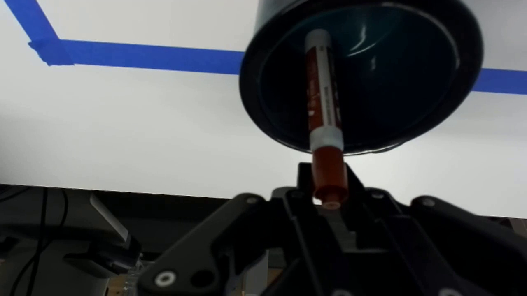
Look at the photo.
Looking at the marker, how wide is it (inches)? 0.6 in
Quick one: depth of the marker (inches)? 6.1 in
